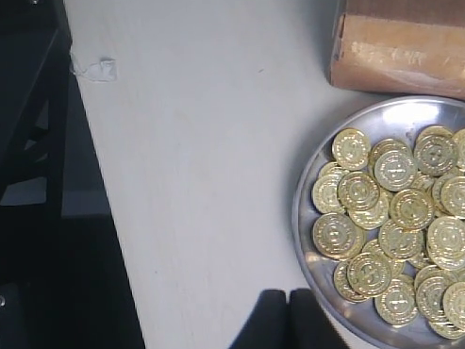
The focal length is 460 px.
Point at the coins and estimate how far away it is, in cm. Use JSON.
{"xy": [427, 217], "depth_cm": 36.4}
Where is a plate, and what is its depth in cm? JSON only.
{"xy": [354, 317], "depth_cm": 35.2}
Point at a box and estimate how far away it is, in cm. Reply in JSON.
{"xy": [456, 41], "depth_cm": 30.2}
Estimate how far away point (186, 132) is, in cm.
39.8
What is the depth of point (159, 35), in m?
0.419
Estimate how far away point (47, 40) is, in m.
0.403
